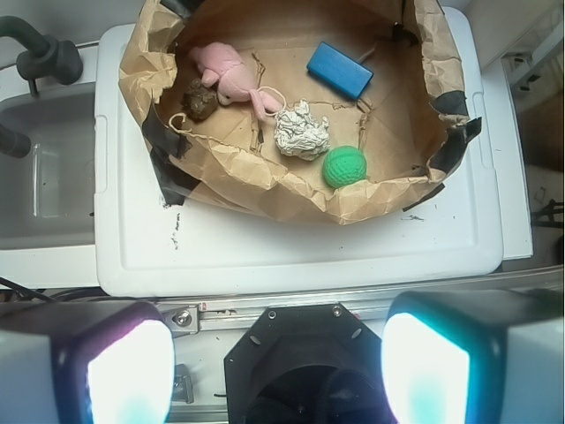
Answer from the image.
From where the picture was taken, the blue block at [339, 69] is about 29.0 cm away.
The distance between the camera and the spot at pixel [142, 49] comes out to 20.3 cm.
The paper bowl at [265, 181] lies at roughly 19.2 cm from the camera.
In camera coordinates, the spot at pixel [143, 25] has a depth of 20.3 cm.
